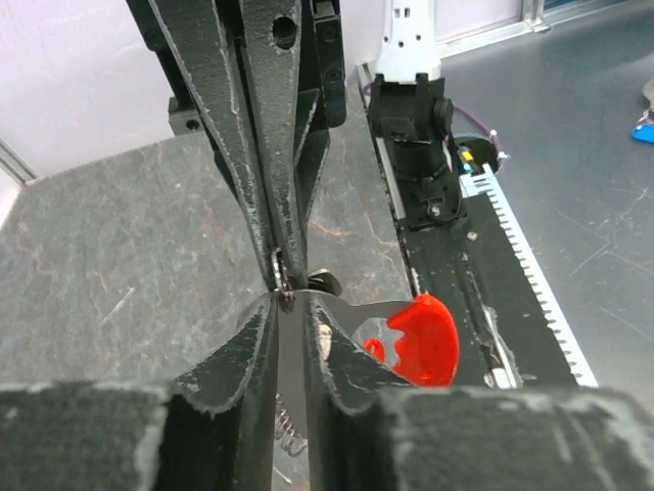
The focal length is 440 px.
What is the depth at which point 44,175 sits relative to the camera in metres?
0.884

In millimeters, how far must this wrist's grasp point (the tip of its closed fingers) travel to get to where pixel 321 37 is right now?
97

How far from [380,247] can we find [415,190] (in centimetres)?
8.8

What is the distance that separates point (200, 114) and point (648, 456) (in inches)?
5.26

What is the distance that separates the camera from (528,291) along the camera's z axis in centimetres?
46.2

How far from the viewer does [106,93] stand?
78.5 cm

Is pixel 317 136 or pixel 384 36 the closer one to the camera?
pixel 317 136

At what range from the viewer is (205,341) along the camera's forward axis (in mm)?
520

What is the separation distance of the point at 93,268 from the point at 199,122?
0.559 m

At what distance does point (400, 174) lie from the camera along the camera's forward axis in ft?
1.910

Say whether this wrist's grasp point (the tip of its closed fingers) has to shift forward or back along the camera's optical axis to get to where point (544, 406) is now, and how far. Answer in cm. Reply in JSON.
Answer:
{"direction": "back", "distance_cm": 11.5}

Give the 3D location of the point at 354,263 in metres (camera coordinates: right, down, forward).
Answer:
(0.032, 0.022, 0.539)

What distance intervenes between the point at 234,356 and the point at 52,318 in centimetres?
64.2

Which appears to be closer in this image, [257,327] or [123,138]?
[257,327]

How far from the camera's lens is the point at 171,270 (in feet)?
1.994

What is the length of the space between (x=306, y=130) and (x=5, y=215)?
896 mm

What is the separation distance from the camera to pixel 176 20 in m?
0.129

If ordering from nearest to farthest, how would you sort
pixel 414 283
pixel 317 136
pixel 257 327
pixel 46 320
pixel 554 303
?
pixel 257 327 → pixel 317 136 → pixel 554 303 → pixel 414 283 → pixel 46 320

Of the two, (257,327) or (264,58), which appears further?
(264,58)

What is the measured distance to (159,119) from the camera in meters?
0.839

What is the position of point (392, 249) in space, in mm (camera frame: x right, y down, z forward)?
(78, 4, 539)

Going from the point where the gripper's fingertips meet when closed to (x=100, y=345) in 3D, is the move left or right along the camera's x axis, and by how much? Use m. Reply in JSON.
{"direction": "left", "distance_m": 0.283}

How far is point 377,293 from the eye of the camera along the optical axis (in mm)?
507

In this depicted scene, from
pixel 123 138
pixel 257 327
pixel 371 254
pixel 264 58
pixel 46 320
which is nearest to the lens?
pixel 257 327

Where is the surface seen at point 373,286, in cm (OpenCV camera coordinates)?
(5.2, 4.8, 51.2)

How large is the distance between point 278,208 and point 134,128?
82.4cm

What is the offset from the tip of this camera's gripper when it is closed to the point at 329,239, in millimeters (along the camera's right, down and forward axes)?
(15, -26, 423)
